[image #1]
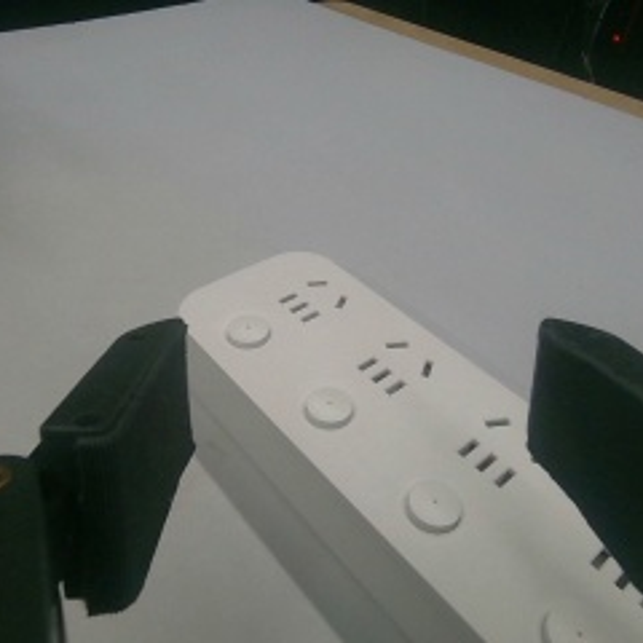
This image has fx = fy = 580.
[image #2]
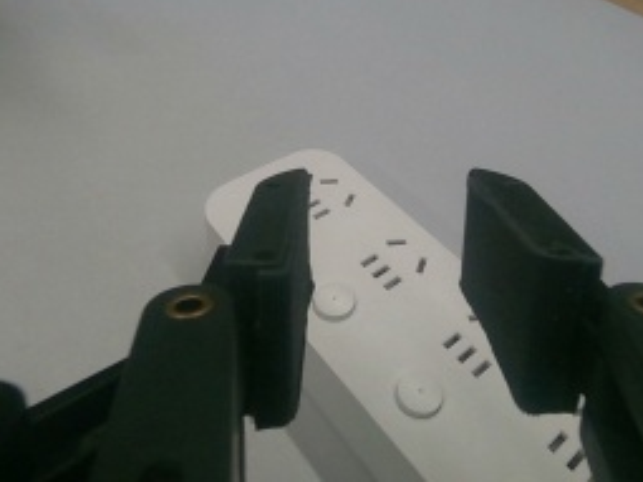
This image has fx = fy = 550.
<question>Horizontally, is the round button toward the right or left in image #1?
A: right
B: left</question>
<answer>A</answer>
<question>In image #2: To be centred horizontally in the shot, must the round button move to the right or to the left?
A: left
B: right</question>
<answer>A</answer>
